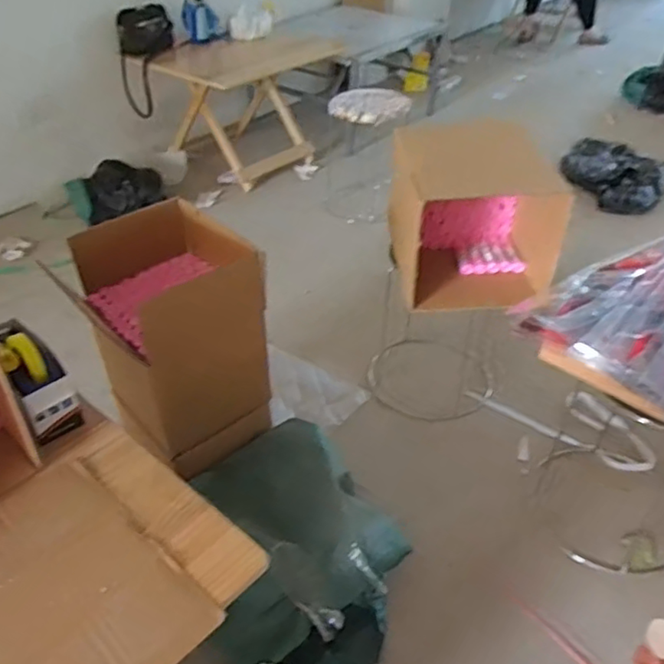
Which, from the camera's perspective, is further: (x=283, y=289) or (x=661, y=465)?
(x=283, y=289)

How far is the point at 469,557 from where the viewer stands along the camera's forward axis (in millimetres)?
1338

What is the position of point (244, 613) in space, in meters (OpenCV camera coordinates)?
(-0.156, 0.502, 1.040)

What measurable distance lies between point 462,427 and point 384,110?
129.7 centimetres

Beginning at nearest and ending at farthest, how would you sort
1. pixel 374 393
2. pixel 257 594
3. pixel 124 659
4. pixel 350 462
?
pixel 124 659, pixel 257 594, pixel 350 462, pixel 374 393

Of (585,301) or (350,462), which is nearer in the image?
(585,301)

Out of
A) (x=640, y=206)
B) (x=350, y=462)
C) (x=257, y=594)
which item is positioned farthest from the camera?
(x=640, y=206)

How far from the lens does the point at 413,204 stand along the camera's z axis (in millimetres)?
1275

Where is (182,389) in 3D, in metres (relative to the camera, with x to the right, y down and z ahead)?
(-0.287, 0.111, 1.136)

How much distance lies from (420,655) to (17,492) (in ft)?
2.68

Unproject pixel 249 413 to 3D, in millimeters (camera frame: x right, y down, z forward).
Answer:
(-183, 180, 1311)

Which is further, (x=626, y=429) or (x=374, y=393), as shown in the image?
(x=374, y=393)

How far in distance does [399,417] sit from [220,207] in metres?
1.50

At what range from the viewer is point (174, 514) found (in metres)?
0.83

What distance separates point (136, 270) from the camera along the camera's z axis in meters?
1.33

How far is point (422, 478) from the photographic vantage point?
1.48 metres

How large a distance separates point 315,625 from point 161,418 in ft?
1.58

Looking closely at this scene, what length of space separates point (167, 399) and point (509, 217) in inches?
35.40

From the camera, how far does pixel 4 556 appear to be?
78.5 cm

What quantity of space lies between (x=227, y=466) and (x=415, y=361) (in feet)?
2.23

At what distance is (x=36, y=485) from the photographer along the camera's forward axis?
34.79 inches

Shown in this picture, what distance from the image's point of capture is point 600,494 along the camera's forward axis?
56.48 inches

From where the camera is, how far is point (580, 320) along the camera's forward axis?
107.1cm
